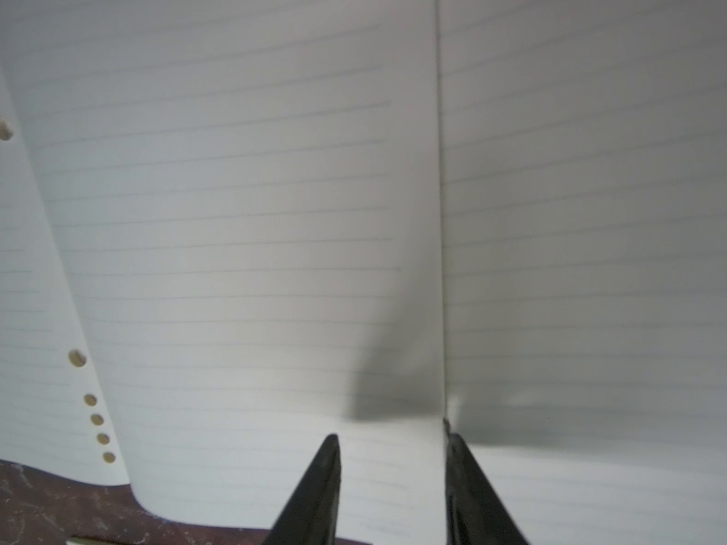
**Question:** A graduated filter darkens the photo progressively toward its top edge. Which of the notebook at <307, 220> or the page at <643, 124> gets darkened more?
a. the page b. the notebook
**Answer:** a. the page

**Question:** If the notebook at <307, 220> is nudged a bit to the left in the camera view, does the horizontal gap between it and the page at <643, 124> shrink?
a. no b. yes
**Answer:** a. no

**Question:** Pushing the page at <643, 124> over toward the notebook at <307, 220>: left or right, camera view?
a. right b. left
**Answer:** b. left

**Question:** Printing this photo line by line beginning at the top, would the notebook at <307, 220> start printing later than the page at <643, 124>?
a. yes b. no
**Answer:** a. yes

